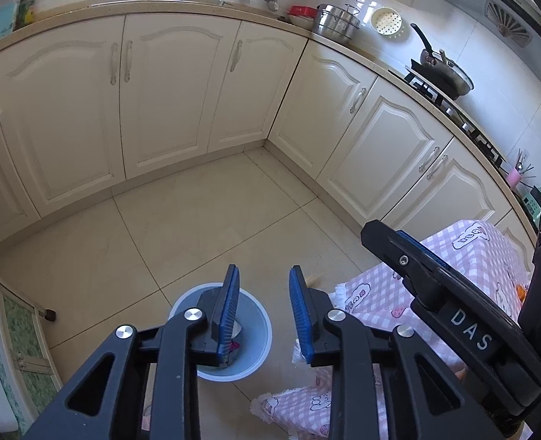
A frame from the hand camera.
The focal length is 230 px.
* **farther one between point <321, 180> and point <366, 283>:** point <321, 180>
* **point <251, 336> depth:** 58 cm
* **camera range to point <320, 402>:** 35 cm
* **farther of point <335, 123> and point <451, 152>:** point <335, 123>
* **3D dist point <366, 283> to point <451, 152>:** 68 cm
* **point <317, 133> z distance from camera:** 111 cm
* **d(point <320, 402>, point <317, 133>):** 112 cm
